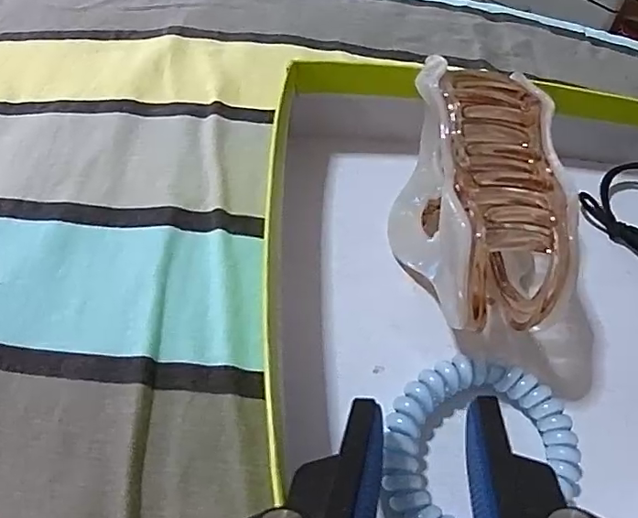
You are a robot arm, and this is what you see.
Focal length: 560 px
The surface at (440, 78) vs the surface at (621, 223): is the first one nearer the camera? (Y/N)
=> Y
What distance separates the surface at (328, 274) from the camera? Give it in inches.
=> 6.5 in
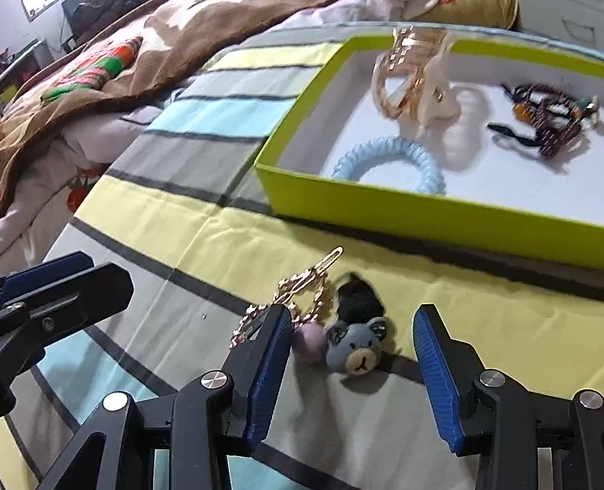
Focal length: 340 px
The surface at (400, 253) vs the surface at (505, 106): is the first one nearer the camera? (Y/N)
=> Y
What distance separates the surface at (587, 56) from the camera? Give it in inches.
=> 7.6 in
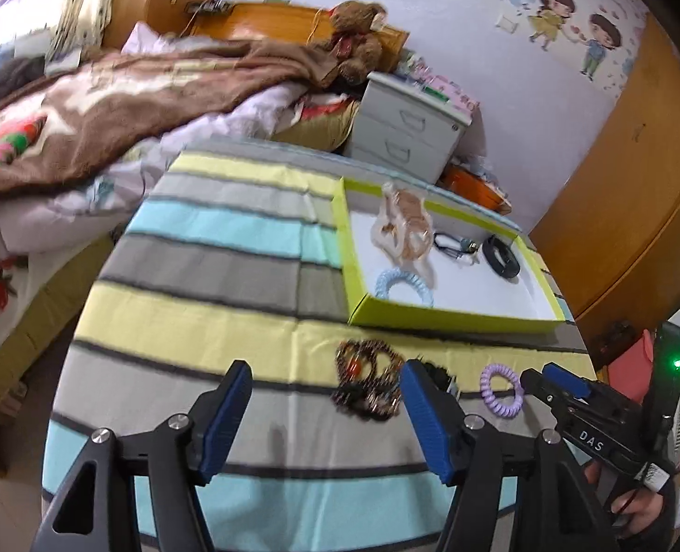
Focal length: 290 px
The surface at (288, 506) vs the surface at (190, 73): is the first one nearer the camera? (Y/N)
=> Y
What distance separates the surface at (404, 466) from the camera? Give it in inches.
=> 5.7 in
